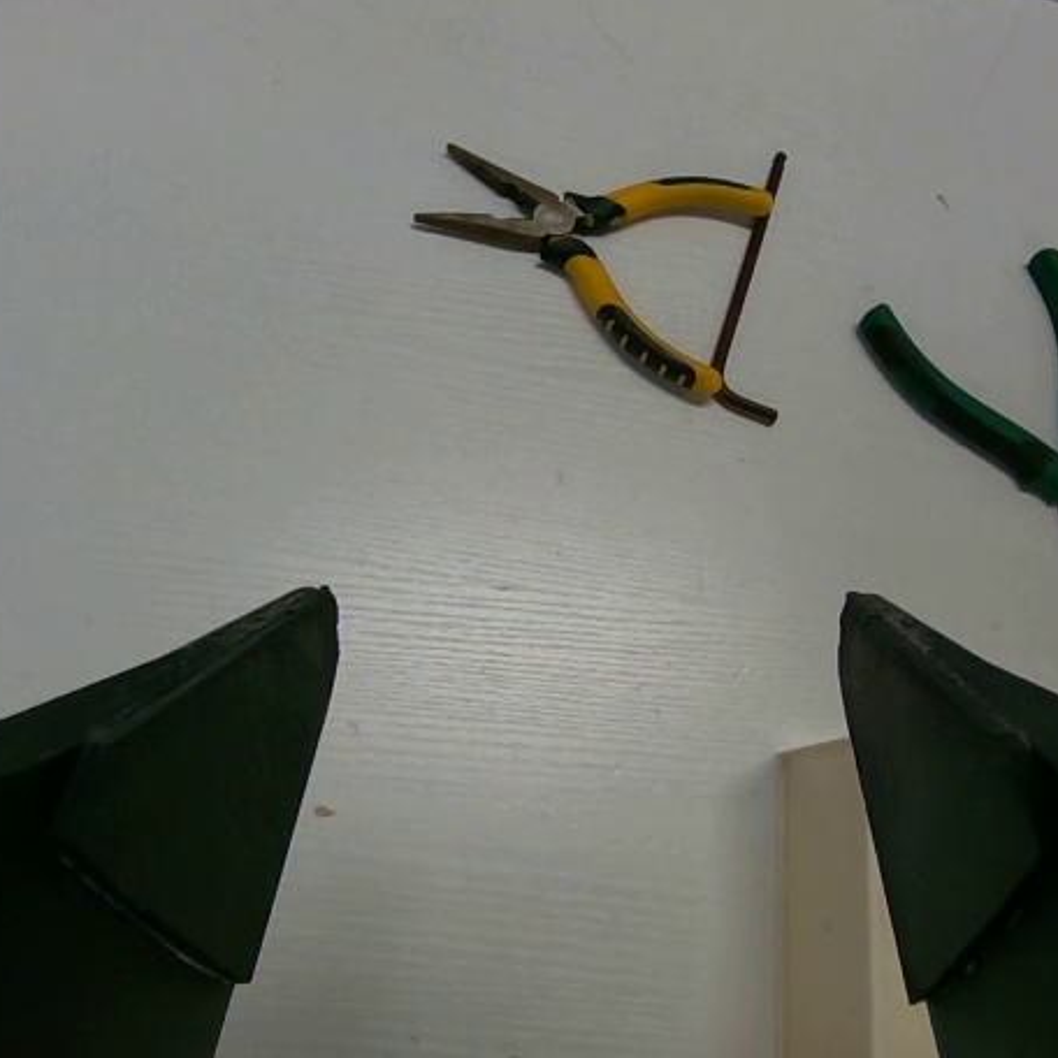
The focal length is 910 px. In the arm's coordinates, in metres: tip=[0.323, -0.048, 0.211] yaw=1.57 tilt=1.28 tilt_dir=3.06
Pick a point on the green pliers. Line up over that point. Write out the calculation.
Green pliers: pixel (968, 416)
Where the gripper would land: (464, 756)
Error right in the image ≈ 0.216 m
Error up in the image ≈ 0.154 m
Image right, in the arm's axes = (cos(yaw), sin(yaw)) = (cos(1.57), sin(1.57)) = (0.001, 1.000)
Image up, in the arm's axes = (-sin(yaw), cos(yaw)) = (-1.000, 0.001)
Move = error right × image right + error up × image up = 0.216 × (0.001, 1.000) + 0.154 × (-1.000, 0.001) = (-0.154, 0.216) m
Target = tip + move = (0.323, -0.048) + (-0.154, 0.216) = (0.169, 0.168) m
Distance to move = √((-0.154)² + 0.216²) = 0.265 m
Lined up before the move (within 0.02 m)? 0.265 ≥ 0.02, so no
